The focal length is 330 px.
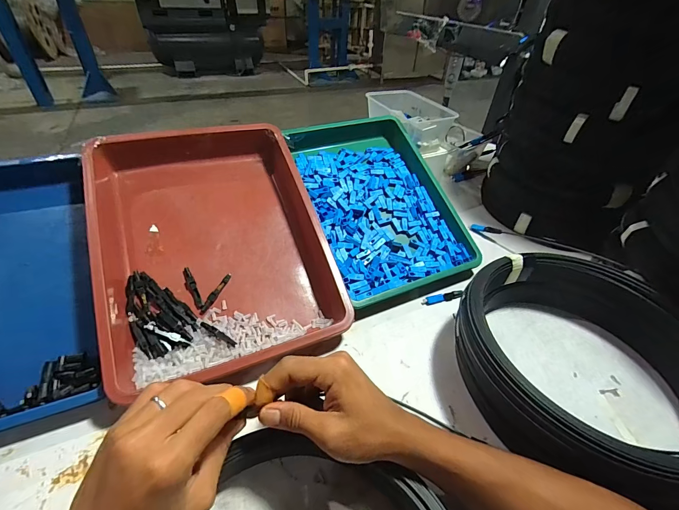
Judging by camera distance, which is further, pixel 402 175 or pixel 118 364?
pixel 402 175

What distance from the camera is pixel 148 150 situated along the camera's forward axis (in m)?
0.48

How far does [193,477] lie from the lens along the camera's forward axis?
231 millimetres

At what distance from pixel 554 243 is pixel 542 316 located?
143mm

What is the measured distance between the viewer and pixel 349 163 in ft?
1.88

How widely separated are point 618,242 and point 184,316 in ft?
1.99

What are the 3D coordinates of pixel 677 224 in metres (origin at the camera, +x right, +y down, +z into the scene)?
(0.403, -0.036, 0.395)

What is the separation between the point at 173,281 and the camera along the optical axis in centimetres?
42.3

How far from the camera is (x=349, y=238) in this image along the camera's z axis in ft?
1.65

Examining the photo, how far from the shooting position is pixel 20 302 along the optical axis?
0.38 meters

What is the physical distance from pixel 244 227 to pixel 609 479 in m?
0.47

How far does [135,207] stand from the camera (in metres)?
0.46

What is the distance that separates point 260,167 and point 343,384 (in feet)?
1.28

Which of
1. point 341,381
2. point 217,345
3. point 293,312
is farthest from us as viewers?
point 293,312

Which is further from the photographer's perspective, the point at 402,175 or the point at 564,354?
the point at 402,175

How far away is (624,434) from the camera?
0.35 meters

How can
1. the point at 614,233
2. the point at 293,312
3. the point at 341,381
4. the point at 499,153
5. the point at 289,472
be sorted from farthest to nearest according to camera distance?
the point at 499,153, the point at 614,233, the point at 293,312, the point at 289,472, the point at 341,381

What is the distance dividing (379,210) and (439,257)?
12.2 cm

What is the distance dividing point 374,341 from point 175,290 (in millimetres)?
261

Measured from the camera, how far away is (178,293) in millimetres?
417

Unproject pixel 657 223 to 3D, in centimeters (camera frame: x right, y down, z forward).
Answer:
(40.5, -4.0, 42.2)

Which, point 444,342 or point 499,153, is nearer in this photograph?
point 444,342

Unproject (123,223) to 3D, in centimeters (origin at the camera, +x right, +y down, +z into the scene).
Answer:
(-28.8, -4.2, 44.2)
